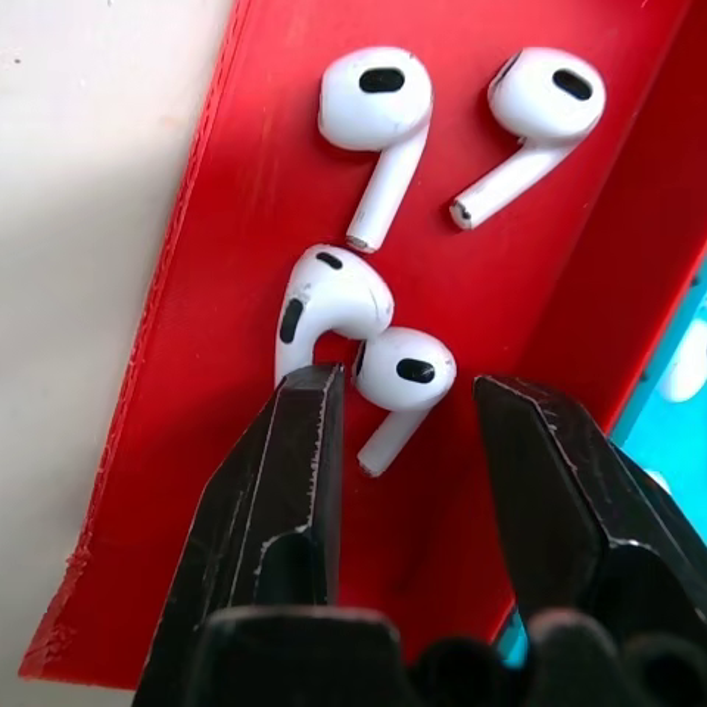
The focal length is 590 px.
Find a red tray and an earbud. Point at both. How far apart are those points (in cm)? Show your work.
Red tray: at (187, 444), depth ≈ 10.8 cm
Earbud: at (405, 373), depth ≈ 10.0 cm
Difference in the image plane ≈ 4.2 cm
Depth difference = 10.8 - 10.0 = 0.8 cm
Distance = √(difference in the image plane² + depth difference²) = √(4.2² + 0.8²) = 4.3 cm
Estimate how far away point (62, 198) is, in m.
0.094
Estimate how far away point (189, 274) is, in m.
0.099
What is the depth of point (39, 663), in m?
0.087
